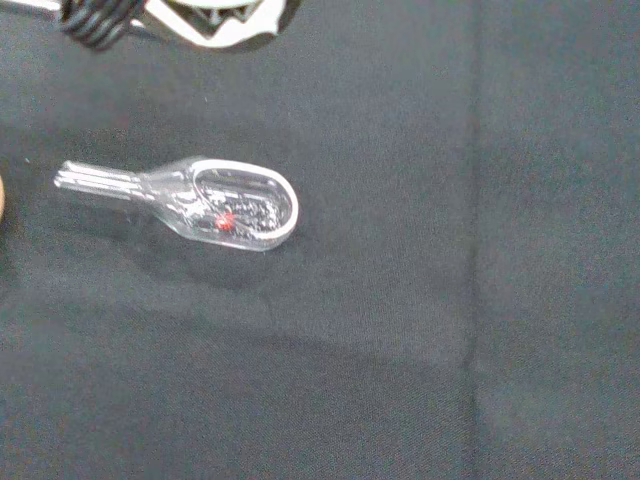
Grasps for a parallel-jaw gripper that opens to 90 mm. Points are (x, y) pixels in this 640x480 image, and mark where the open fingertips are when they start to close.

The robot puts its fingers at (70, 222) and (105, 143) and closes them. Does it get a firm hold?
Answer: No

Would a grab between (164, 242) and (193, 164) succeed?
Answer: Yes

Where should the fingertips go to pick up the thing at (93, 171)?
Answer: [[189, 266], [191, 150]]

